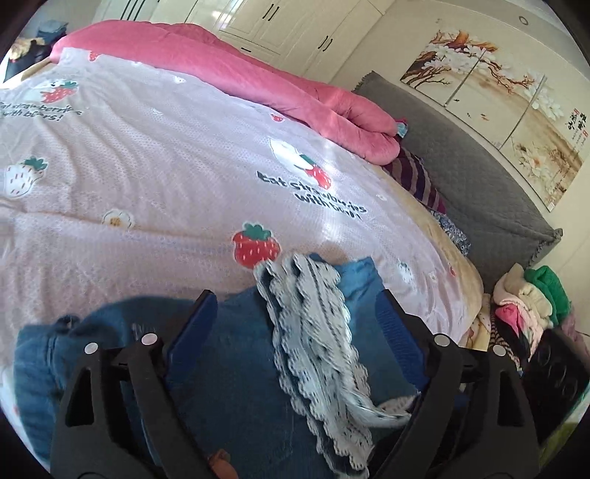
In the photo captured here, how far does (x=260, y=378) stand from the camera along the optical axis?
12.7 cm

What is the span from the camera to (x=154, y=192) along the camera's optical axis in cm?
21.1

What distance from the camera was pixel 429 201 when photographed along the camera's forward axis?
1.069 metres

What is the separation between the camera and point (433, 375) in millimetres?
54

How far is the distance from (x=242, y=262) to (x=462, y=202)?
144.8 cm

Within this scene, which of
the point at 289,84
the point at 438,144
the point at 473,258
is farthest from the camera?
the point at 438,144

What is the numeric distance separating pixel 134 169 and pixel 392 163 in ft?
3.943

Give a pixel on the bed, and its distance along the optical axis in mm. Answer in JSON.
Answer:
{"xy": [155, 177], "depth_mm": 222}

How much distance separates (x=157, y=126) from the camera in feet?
0.909

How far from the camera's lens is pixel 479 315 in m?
0.668

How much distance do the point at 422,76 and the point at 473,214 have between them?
4.739 feet

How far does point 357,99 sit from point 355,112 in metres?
0.078

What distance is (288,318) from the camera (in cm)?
16.0

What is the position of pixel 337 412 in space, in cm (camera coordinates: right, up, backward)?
(3.1, -13.0, -12.7)

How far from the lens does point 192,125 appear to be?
1.091 feet

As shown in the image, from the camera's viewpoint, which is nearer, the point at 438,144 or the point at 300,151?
the point at 300,151

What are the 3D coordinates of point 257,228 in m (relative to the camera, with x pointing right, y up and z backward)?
(-0.044, 0.008, -0.269)

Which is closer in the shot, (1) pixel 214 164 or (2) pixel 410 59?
(1) pixel 214 164
